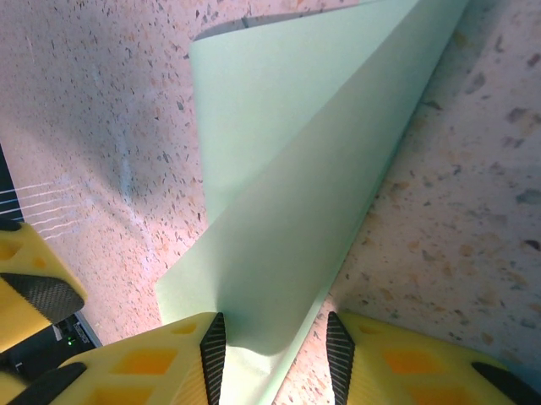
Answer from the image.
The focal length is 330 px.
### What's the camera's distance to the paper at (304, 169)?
3.3 inches.

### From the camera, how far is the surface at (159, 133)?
5.4 inches.

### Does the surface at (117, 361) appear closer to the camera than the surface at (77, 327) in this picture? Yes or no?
Yes.

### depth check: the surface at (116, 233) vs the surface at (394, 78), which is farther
The surface at (116, 233).

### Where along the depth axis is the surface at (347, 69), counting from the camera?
2.7 inches.

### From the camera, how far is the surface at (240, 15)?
3.4 inches.

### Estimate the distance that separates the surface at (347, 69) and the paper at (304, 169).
1.0 inches.

